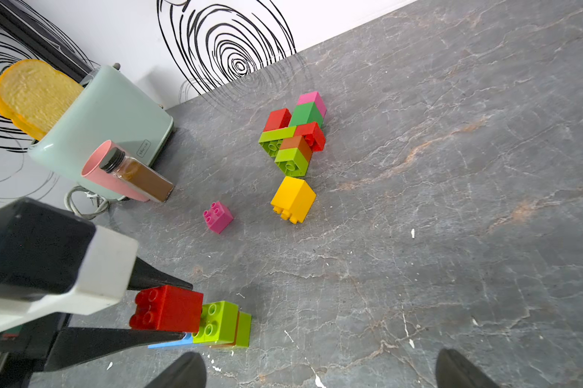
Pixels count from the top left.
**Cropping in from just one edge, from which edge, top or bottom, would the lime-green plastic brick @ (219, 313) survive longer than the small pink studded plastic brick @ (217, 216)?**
top

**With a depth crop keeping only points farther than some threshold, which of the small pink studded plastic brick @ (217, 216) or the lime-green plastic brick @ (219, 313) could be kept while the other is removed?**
the small pink studded plastic brick

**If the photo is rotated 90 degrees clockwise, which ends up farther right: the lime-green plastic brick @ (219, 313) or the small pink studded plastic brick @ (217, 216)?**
the small pink studded plastic brick

